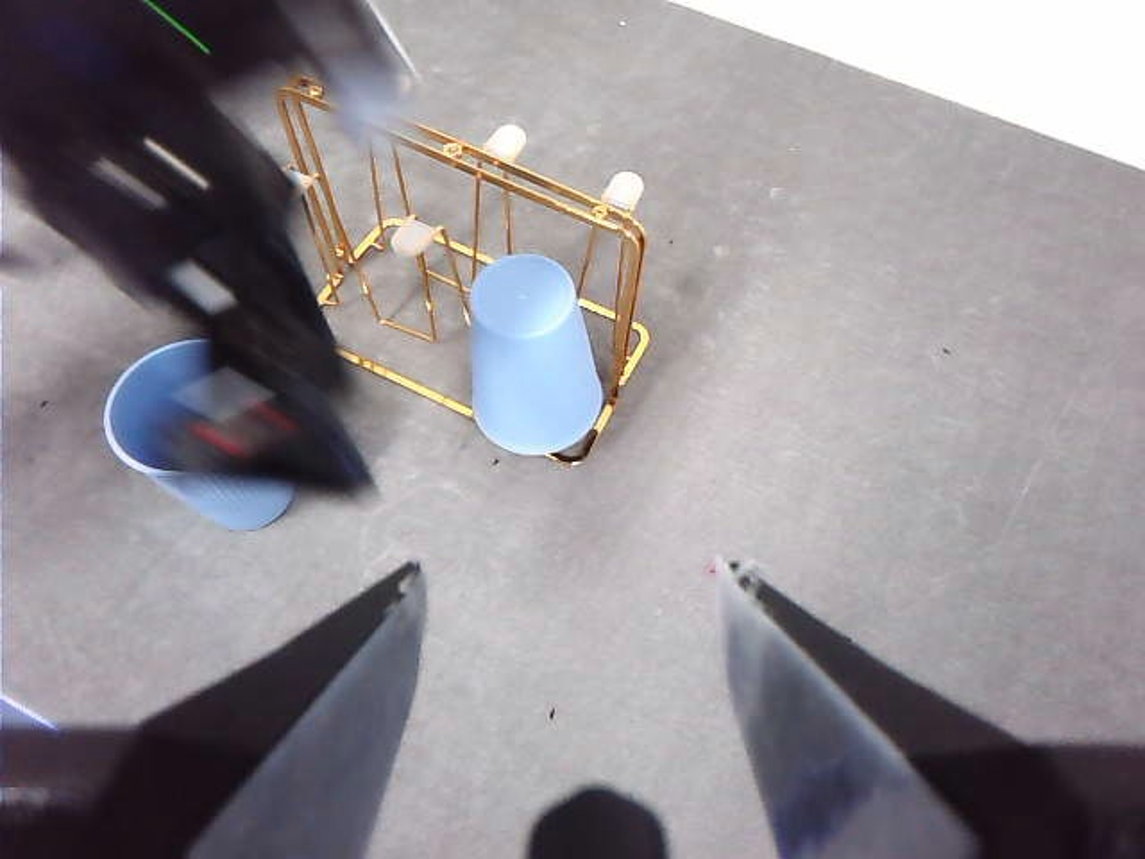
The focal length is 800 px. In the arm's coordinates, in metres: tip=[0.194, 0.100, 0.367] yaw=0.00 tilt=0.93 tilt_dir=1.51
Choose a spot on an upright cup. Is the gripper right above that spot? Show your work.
Upright cup: at (224, 498)
Going straight down, the gripper lands at: (519, 825)
Error right in the image: about -0.173 m
Error up in the image: about 0.154 m
Image right, in the arm's axes = (cos(yaw), sin(yaw)) = (cos(0.00), sin(0.00)) = (1.000, 0.000)
Image up, in the arm's axes = (-sin(yaw), cos(yaw)) = (0.000, 1.000)
Move = error right * image right + error up * image up = -0.173 * (1.000, 0.000) + 0.154 * (0.000, 1.000) = (-0.173, 0.154) m
Target = tip + move = (0.194, 0.100) + (-0.173, 0.154) = (0.021, 0.254) m
Length of the move = sqrt((-0.173)^2 + 0.154^2) = 0.232 m
Lined up (within 0.02 m)? 0.232 >= 0.02, so no
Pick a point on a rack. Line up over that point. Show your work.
Rack: at (507, 140)
Going straight down, the gripper lands at: (519, 825)
Error right in the image: about -0.031 m
Error up in the image: about 0.364 m
Image right, in the arm's axes = (cos(yaw), sin(yaw)) = (cos(0.00), sin(0.00)) = (1.000, 0.000)
Image up, in the arm's axes = (-sin(yaw), cos(yaw)) = (0.000, 1.000)
Move = error right * image right + error up * image up = -0.031 * (1.000, 0.000) + 0.364 * (0.000, 1.000) = (-0.031, 0.364) m
Target = tip + move = (0.194, 0.100) + (-0.031, 0.364) = (0.163, 0.464) m
Length of the move = sqrt((-0.031)^2 + 0.364^2) = 0.365 m
Lined up to begin with (within 0.02 m)? 0.365 >= 0.02, so no
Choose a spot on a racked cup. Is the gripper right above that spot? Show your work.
Racked cup: at (530, 360)
Going straight down, the gripper lands at: (519, 825)
Error right in the image: about -0.010 m
Error up in the image: about 0.202 m
Image right, in the arm's axes = (cos(yaw), sin(yaw)) = (cos(0.00), sin(0.00)) = (1.000, 0.000)
Image up, in the arm's axes = (-sin(yaw), cos(yaw)) = (0.000, 1.000)
Move = error right * image right + error up * image up = -0.010 * (1.000, 0.000) + 0.202 * (0.000, 1.000) = (-0.010, 0.202) m
Target = tip + move = (0.194, 0.100) + (-0.010, 0.202) = (0.184, 0.302) m
Length of the move = sqrt((-0.010)^2 + 0.202^2) = 0.202 m
Lined up (within 0.02 m)? 0.202 >= 0.02, so no
